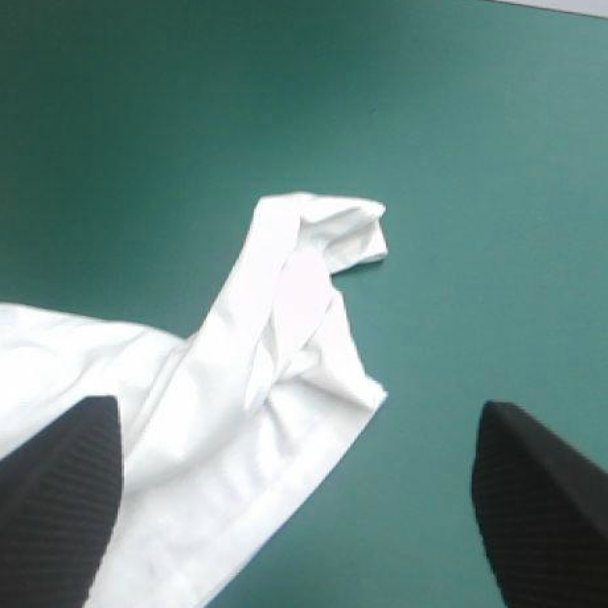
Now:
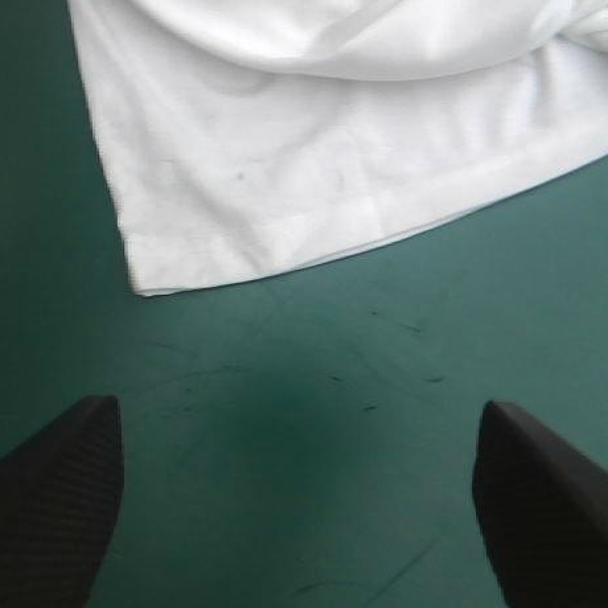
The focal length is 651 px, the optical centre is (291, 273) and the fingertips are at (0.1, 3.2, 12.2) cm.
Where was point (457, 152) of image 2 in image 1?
[234, 502]
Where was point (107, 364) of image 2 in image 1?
out of view
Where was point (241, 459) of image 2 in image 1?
out of view
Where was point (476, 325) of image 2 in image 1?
out of view
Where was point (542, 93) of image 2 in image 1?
[279, 429]
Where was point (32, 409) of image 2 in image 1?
out of view
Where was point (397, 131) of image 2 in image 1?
[182, 506]
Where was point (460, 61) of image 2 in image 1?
[204, 449]
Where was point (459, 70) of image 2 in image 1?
[207, 453]
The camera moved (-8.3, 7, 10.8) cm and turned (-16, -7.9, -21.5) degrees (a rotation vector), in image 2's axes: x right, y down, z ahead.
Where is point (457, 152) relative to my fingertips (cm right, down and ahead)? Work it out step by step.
In image 1: (234, 502)
Lens distortion: small
Without the rotation = (234, 502) rotated by (16, 7.9, 21.5) degrees = (281, 296)
Parallax in x = 281 - 457 = -176 px
Pixels from centre = 281 - 291 = -10 px
Depth = (focal length * move right - pixels from centre * move ahead) / parallax = (651 * (-8.3) - (-10) * 10.8) / (-176) = (-5403.3 - (-108)) / (-176) = -5295.3 / (-176) = 30.1 cm
Right of the camera = (x - centre x) * depth / focal length = (457 - 291) * 30.1 / 651 = 7.7 cm
Down from the camera = (y - centre y) * depth / focal length = (152 - 273) * 30.1 / 651 = -5.6 cm
From the fingertips = (right, down, depth) - fingertips = (7.7, -5.6, 30.1) - (0.1, 3.2, 12.2) = (7.6, -8.8, 17.9) cm
Would the fingertips close on that exact spot? no
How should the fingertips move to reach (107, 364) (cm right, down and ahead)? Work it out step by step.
In image 1: out of view, so can't triangulate
Depth by eye: about 28.5 cm
Right of the camera = (x - centre x) * depth / focal length = (107 - 291) * 28.5 / 651 = -8.1 cm
Down from the camera = (y - centre y) * depth / focal length = (364 - 273) * 28.5 / 651 = 4.0 cm
From the fingertips = (right, down, depth) - fingertips = (-8.1, 4.0, 28.5) - (0.1, 3.2, 12.2) = (-8.2, 0.8, 16.3) cm
Would the fingertips close on that exact spot? no
